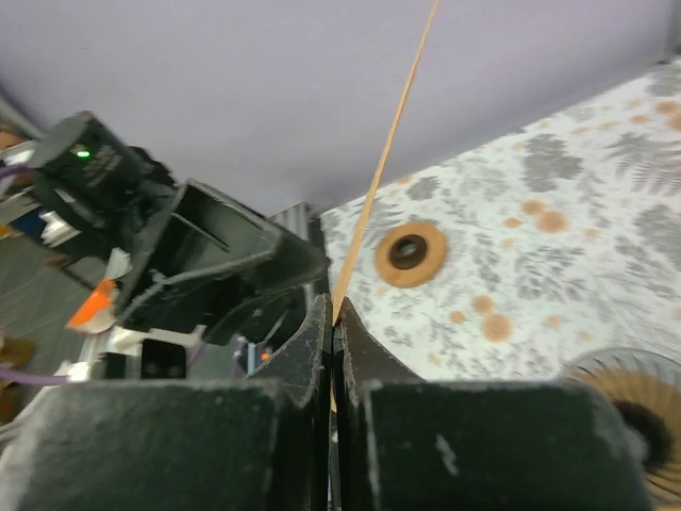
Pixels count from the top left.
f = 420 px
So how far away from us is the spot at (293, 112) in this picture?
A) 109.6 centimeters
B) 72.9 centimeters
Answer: B
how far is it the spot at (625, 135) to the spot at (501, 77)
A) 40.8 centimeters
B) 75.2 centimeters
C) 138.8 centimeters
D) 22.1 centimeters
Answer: D
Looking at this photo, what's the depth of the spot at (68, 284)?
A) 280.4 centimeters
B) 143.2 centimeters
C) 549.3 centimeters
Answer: A
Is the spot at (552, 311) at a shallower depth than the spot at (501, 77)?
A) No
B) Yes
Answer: B
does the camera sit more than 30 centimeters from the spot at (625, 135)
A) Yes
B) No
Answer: A
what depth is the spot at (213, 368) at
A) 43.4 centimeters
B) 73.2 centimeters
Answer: B
